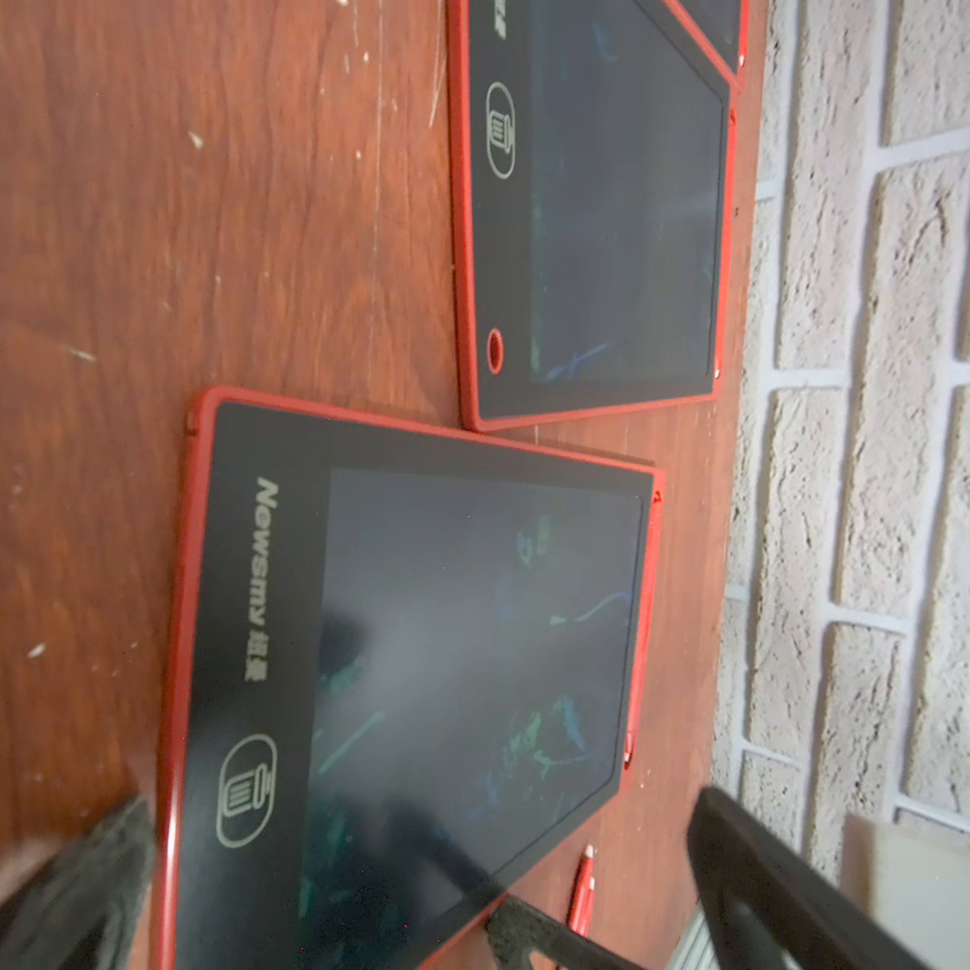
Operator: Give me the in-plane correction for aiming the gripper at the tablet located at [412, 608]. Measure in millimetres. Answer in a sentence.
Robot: To aim the arm at the tablet located at [412, 608], jog it 4 millimeters left and 1 millimeter up.
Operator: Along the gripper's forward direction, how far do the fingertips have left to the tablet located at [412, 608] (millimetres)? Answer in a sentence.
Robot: The tablet located at [412, 608] lies ahead of the gripper tips, along the gripper axis, by 51 millimeters.
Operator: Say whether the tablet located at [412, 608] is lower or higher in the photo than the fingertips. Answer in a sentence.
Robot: In the photo, the tablet located at [412, 608] appears higher than the fingertips.
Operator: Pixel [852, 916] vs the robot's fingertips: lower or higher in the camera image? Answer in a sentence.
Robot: In the camera image, pixel [852, 916] appears lower than the robot's fingertips.
